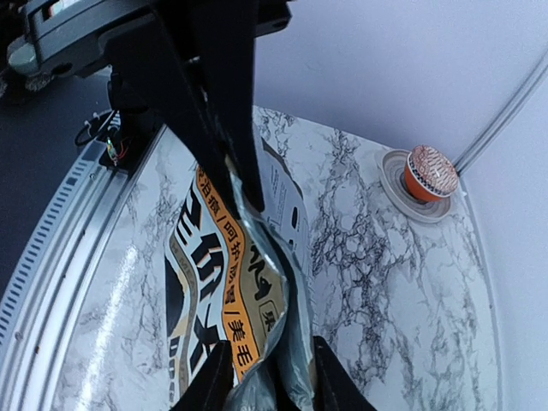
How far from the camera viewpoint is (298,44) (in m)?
0.548

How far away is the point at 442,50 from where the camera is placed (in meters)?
0.485

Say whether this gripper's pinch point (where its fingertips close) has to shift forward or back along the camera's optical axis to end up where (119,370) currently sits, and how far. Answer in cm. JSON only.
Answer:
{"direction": "forward", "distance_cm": 19.1}

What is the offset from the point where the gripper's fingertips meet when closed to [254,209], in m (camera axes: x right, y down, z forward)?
(-0.006, -0.050, 0.015)

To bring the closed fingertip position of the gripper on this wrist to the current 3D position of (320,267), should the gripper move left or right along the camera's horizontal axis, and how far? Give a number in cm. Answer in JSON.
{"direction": "right", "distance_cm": 8.0}

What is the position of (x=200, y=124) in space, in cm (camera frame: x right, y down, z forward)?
(-2.0, -2.4, 8.8)

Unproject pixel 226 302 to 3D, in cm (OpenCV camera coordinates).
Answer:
(-2.0, 4.8, 13.8)

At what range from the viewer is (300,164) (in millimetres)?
546

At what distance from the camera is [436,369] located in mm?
367

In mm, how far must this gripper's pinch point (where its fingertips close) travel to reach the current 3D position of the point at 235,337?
39

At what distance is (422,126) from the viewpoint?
64.3 cm

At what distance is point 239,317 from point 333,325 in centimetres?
30.3

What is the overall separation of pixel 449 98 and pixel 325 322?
0.564 meters

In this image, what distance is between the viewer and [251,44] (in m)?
0.077

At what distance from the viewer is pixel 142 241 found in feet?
1.279

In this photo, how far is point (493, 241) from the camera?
0.536m

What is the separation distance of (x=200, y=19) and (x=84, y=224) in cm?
40.8

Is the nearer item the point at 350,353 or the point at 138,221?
the point at 350,353

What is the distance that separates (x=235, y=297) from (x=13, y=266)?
40.0cm

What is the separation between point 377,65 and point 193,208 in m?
0.550

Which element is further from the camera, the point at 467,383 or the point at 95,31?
the point at 467,383

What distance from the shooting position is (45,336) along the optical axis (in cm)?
27.8

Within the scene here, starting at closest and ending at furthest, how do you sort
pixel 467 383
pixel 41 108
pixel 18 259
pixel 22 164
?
1. pixel 18 259
2. pixel 467 383
3. pixel 22 164
4. pixel 41 108

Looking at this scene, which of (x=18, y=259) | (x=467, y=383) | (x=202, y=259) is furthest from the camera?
(x=467, y=383)

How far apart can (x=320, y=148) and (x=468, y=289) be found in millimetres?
419

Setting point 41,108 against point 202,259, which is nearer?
point 202,259

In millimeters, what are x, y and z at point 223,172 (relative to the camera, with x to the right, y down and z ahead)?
(-14, -10, 99)
